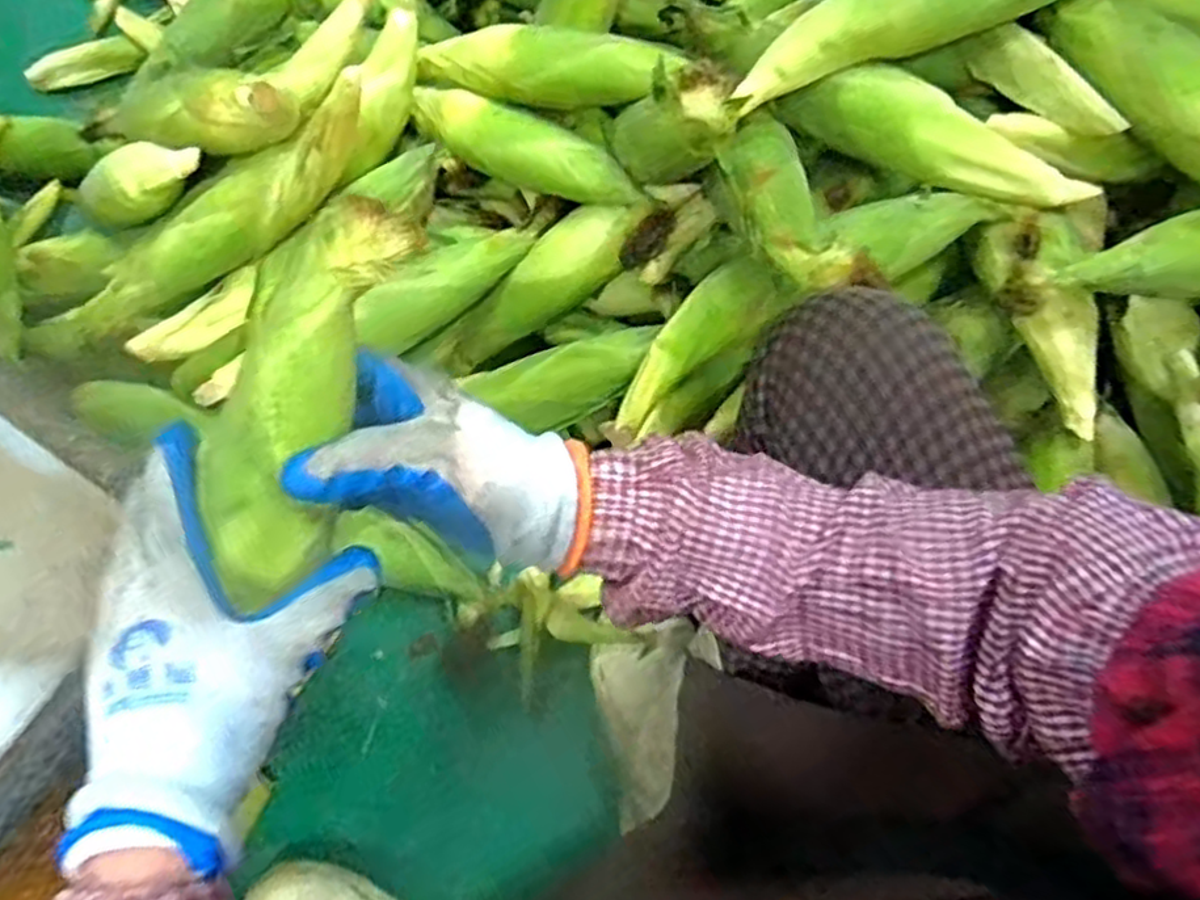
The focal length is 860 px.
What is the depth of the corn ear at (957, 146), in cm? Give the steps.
Opposite edges: (776, 102), (1100, 193)
Real size ≈ 26.0 cm
Size in the image = √((1100 − 776)² + (193 − 102)²) = 337 px
Depth = focal length × real size ÷ size in the image = 860 × 26.0 ÷ 337 = 66.4 cm
